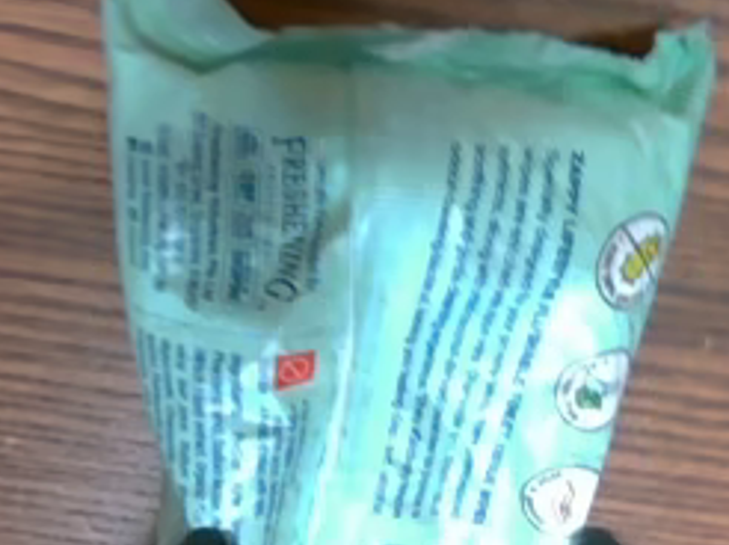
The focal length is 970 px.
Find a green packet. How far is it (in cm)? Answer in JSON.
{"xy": [404, 188], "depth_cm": 11.6}
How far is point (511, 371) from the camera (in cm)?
13.0
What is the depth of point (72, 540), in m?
0.172
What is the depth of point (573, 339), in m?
0.127
